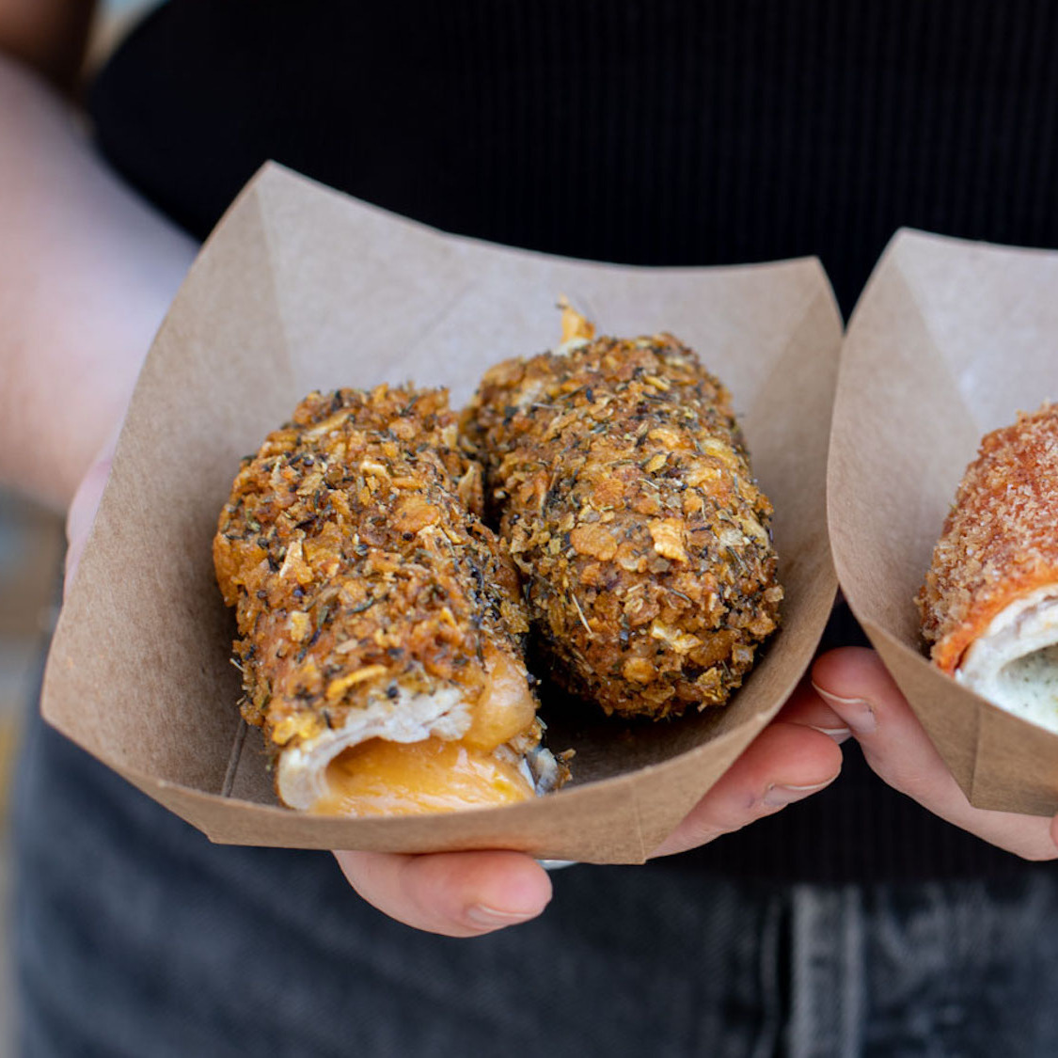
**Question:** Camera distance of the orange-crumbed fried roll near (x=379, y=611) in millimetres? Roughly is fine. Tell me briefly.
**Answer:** About 310 mm.

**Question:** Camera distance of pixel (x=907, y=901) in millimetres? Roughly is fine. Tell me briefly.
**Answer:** About 412 mm.

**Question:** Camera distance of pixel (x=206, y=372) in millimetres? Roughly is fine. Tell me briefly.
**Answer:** About 384 mm.

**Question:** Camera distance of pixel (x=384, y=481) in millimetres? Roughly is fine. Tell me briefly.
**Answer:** About 339 mm.

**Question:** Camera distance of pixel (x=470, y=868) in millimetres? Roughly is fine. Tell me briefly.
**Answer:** About 294 mm.

